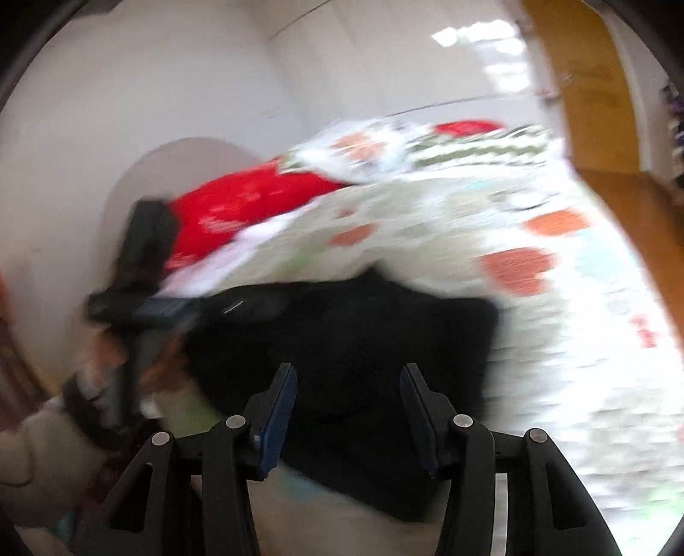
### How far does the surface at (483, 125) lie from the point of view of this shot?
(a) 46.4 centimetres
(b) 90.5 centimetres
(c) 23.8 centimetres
b

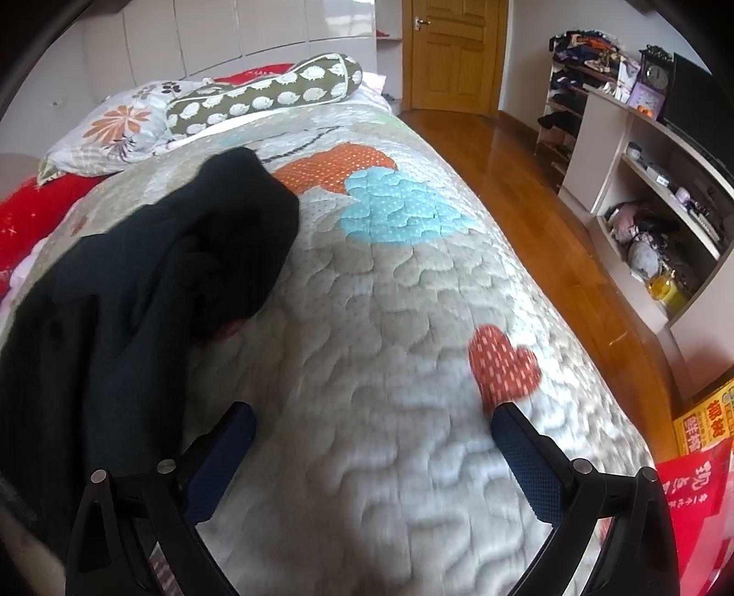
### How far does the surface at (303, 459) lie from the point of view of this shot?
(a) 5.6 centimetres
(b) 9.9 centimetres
b

